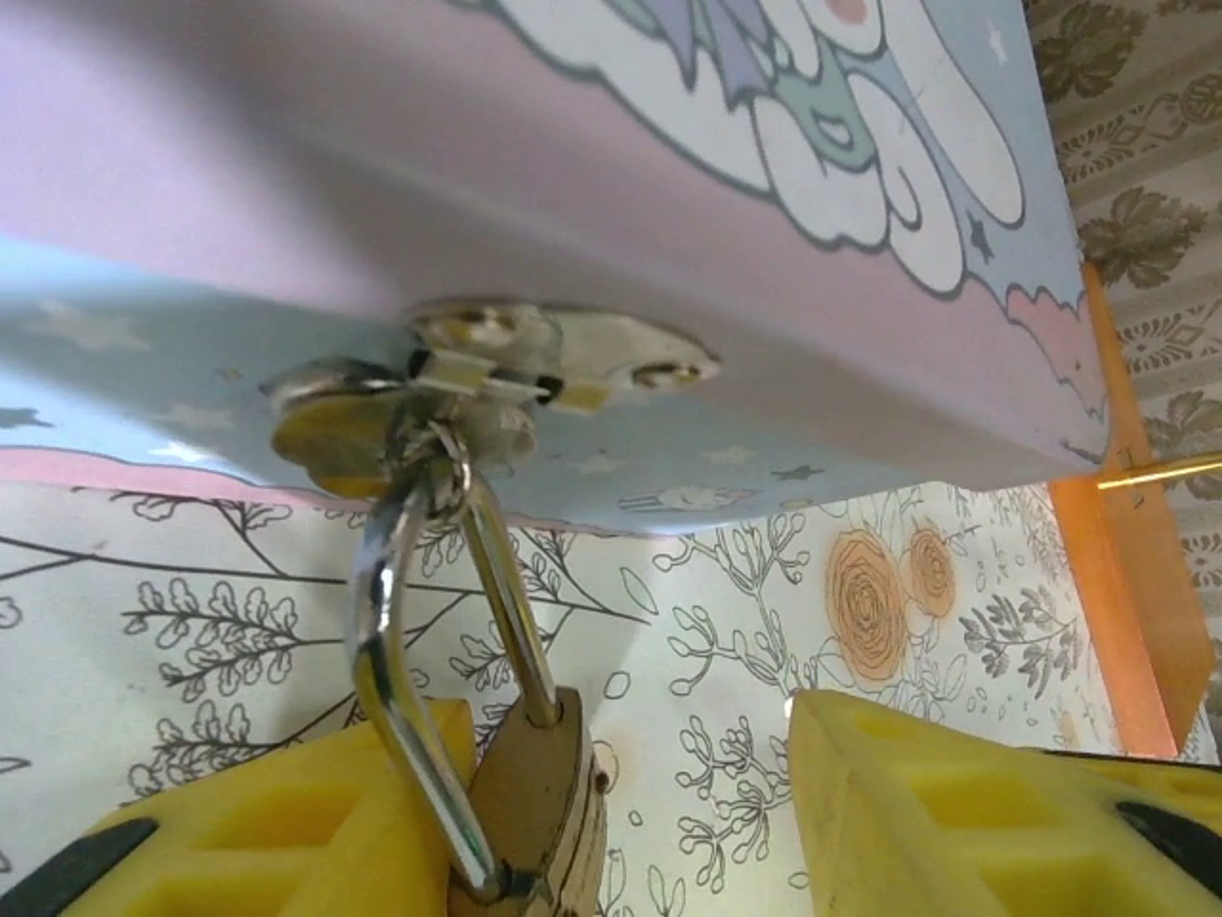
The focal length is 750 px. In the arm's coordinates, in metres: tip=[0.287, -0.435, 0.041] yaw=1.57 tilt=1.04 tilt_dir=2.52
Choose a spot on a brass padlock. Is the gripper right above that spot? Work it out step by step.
Brass padlock: at (541, 793)
Going straight down, the gripper lands at: (509, 729)
Gap right in the picture ≈ -0.016 m (measured in the arm's xy plane; from this camera angle, the point appears right of the landing spot)
Gap up in the picture ≈ -0.006 m
Picture right, in the arm's axes = (cos(yaw), sin(yaw)) = (cos(1.57), sin(1.57)) = (0.001, 1.000)
Picture up, in the arm's axes = (-sin(yaw), cos(yaw)) = (-1.000, 0.001)
Move = gap right · picture right + gap up · picture up = -0.016 · (0.001, 1.000) + (-0.006) · (-1.000, 0.001) = (0.006, -0.016) m
New position = tip + move = (0.287, -0.435) + (0.006, -0.016) = (0.293, -0.451) m
Length of the move = √(0.006² + (-0.016)²) = 0.017 m
Lined up (within 0.02 m)? 0.017 < 0.02, so yes
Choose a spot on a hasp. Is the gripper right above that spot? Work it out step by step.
Hasp: at (478, 363)
Going straight down, the gripper lands at: (509, 729)
Gap right in the picture ≈ -0.045 m
Gap up in the picture ≈ 0.026 m
Picture right, in the arm's axes = (cos(yaw), sin(yaw)) = (cos(1.57), sin(1.57)) = (0.001, 1.000)
Picture up, in the arm's axes = (-sin(yaw), cos(yaw)) = (-1.000, 0.001)
Move = gap right · picture right + gap up · picture up = -0.045 · (0.001, 1.000) + 0.026 · (-1.000, 0.001) = (-0.026, -0.045) m
New position = tip + move = (0.287, -0.435) + (-0.026, -0.045) = (0.261, -0.480) m
Length of the move = √((-0.026)² + (-0.045)²) = 0.052 m
Lined up (within 0.02 m)? 0.052 ≥ 0.02, so no
